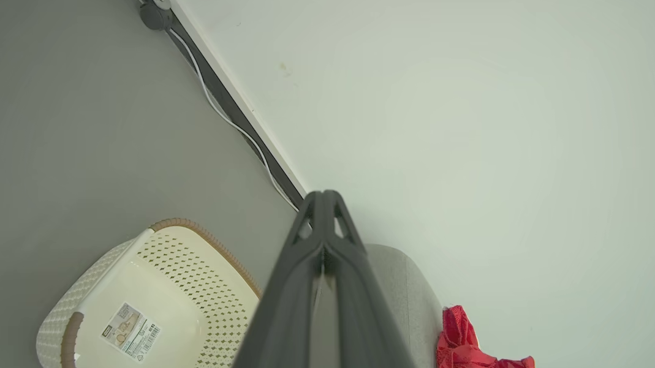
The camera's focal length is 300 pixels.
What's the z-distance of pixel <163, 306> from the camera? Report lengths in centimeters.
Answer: 47.5 centimeters
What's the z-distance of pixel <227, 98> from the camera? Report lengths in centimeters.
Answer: 70.9 centimeters
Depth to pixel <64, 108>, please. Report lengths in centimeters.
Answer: 40.0 centimeters
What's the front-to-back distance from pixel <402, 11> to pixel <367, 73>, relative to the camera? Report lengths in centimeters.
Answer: 8.6 centimeters
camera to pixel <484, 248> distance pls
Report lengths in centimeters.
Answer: 84.3 centimeters
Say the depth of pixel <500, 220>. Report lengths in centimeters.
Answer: 76.9 centimeters
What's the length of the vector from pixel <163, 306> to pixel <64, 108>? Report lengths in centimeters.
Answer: 33.8 centimeters
